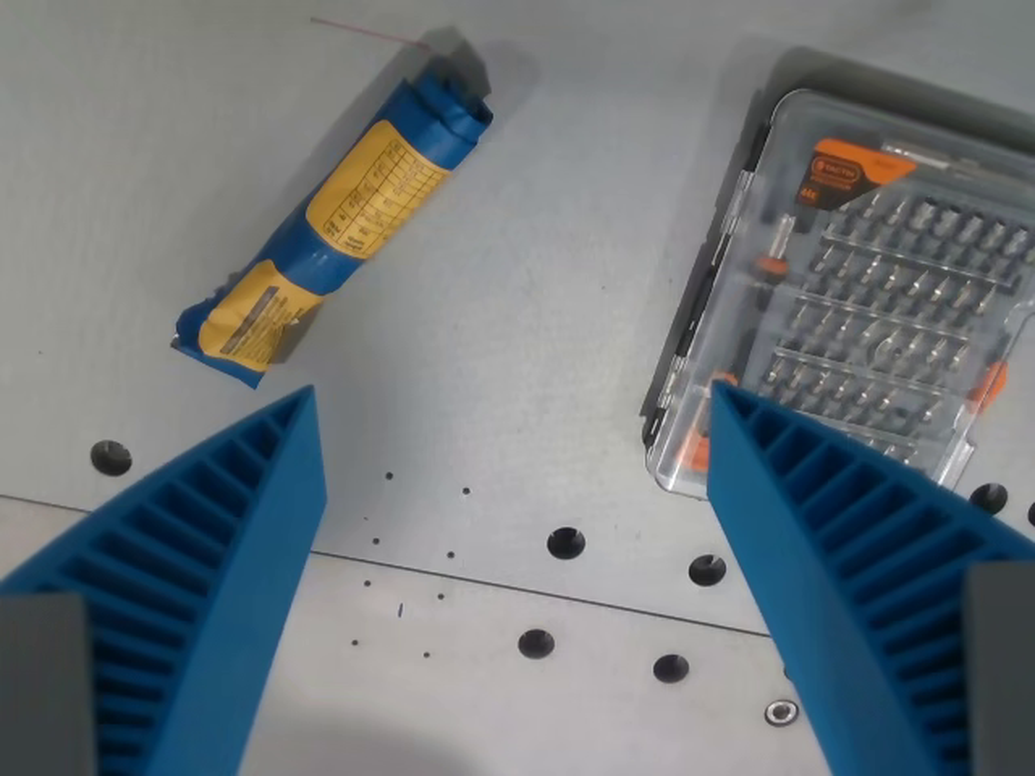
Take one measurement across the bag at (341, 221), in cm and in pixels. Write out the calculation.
Physical size ≈ 15.2 cm
Opposite edges: (207, 364), (471, 84)
Size in the image = sqrt((471 - 207)^2 + (364 - 84)^2) = 385 px
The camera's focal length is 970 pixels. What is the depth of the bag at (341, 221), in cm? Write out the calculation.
Depth = focal length * physical size / size in the image = 970 * 15.2 / 385 = 38.3 cm
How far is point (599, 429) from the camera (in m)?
0.45
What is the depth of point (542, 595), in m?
0.49
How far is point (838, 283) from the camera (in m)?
0.40
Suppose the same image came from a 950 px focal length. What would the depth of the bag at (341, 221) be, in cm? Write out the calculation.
Depth = focal length * physical size / size in the image = 950 * 15.2 / 385 = 37.5 cm
